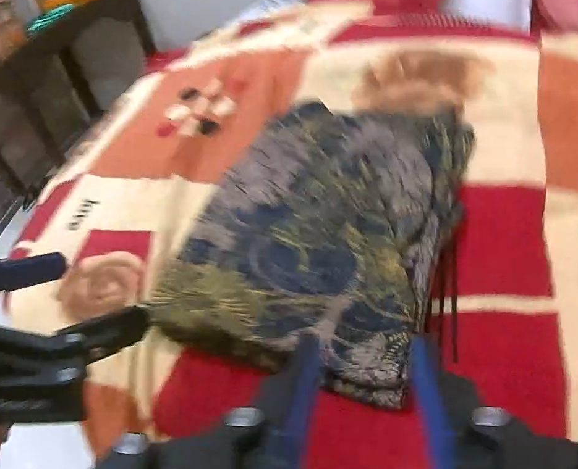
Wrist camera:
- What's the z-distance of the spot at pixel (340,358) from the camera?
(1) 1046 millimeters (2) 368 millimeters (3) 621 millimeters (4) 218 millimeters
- 4
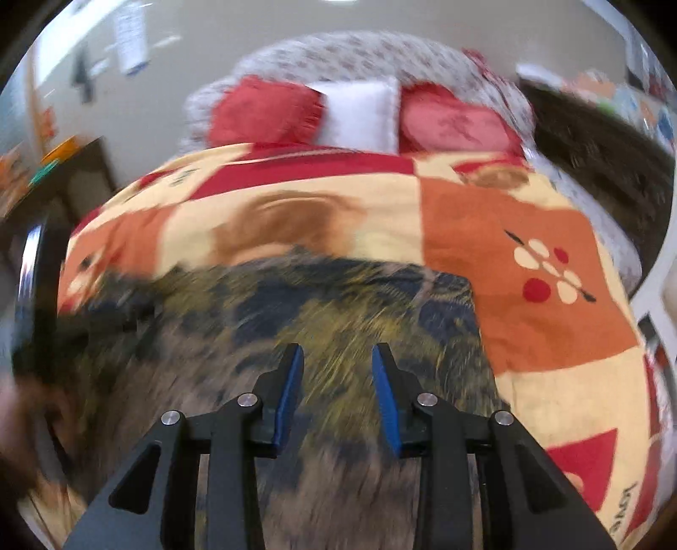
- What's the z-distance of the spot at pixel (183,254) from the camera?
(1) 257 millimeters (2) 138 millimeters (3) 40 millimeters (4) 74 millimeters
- 1
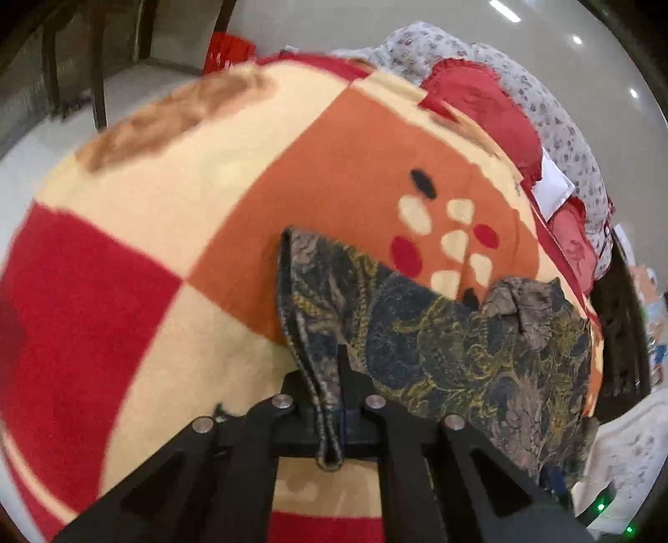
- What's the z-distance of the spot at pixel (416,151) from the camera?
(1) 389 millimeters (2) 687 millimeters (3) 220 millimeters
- 3
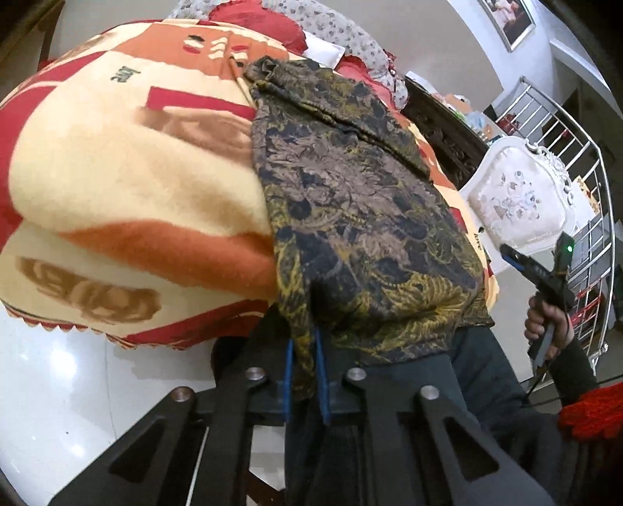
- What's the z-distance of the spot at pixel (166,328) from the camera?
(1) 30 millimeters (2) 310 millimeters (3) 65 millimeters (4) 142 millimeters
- 2
